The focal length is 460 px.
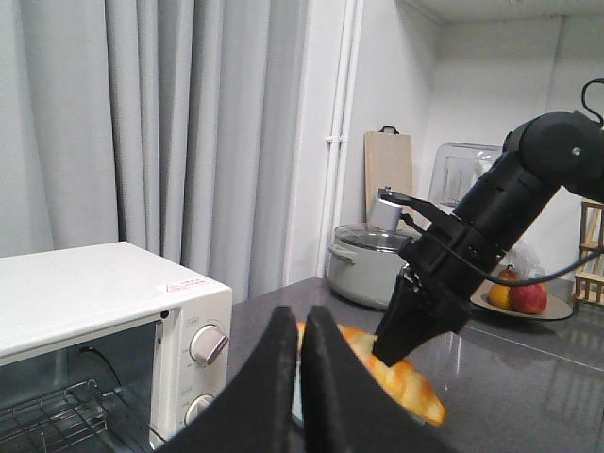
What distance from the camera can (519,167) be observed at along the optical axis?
1.255 feet

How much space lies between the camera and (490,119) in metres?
1.438

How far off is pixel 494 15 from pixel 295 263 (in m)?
0.922

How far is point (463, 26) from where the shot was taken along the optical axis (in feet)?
4.748

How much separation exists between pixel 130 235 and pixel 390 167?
77.2 centimetres

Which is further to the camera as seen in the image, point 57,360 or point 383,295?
point 383,295

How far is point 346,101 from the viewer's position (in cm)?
108.4

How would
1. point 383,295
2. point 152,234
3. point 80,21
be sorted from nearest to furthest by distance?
point 80,21 → point 152,234 → point 383,295

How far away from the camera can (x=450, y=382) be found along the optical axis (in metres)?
0.707

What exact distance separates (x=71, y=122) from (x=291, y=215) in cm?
50.6

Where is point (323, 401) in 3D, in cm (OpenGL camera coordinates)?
(0.3, -3.1, -7.4)

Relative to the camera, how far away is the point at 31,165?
1.904 ft

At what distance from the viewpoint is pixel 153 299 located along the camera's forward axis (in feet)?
1.362

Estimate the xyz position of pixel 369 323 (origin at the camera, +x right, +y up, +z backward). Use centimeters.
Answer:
(12.7, -21.8, -88.1)

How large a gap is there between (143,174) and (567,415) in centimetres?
70.8

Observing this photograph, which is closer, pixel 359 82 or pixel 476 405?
pixel 476 405

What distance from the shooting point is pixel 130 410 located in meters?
0.476

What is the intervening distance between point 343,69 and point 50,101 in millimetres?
635

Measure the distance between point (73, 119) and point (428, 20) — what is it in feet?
3.607

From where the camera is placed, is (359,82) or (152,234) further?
(359,82)

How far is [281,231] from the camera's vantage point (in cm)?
103.1

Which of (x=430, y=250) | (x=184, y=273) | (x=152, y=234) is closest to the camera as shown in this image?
(x=430, y=250)

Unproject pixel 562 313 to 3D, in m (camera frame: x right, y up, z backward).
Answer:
(0.544, -0.222, -0.985)
